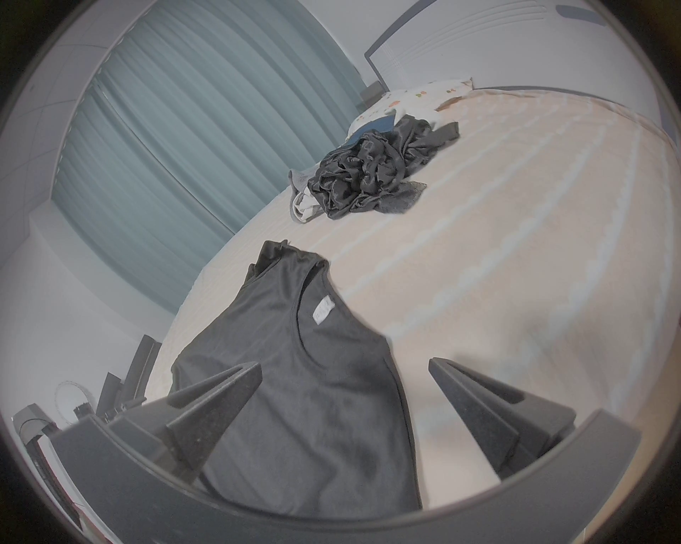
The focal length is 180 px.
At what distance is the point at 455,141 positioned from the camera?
0.969 feet

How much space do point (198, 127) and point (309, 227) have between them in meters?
1.570

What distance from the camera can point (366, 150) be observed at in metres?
0.338

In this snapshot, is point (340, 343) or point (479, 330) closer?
point (479, 330)

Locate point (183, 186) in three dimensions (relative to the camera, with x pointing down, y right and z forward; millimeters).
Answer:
(-745, -1364, 1201)

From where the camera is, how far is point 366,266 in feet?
0.744

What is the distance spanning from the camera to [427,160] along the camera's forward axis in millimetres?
299

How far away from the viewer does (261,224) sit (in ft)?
2.689

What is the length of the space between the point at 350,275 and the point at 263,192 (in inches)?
60.71

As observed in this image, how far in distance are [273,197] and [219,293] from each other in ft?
3.889

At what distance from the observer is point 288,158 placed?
132.0cm

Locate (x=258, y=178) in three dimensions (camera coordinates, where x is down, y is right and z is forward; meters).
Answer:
(-0.781, -0.684, 1.358)

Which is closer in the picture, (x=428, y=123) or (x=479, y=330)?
(x=479, y=330)

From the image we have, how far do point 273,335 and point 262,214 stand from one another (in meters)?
0.988

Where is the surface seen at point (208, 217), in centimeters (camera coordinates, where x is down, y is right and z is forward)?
(-49.8, -121.2, 142.2)

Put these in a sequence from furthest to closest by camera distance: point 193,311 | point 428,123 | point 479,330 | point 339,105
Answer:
point 339,105 → point 193,311 → point 428,123 → point 479,330

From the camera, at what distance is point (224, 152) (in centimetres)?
116.1

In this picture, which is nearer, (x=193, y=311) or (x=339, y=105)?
(x=193, y=311)

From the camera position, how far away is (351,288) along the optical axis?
0.219 m

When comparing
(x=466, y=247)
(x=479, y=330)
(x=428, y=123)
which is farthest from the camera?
(x=428, y=123)

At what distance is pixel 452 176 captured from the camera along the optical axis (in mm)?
235

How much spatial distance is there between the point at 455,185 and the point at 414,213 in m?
0.076

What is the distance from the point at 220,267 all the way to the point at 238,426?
856 mm
